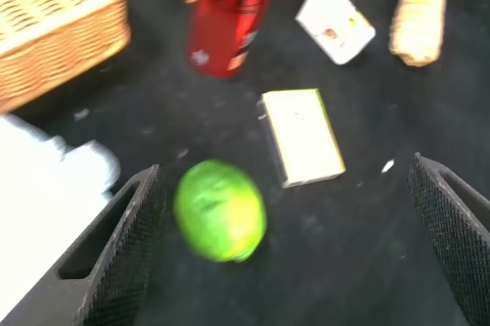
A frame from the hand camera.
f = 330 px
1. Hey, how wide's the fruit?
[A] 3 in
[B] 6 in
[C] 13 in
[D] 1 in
A
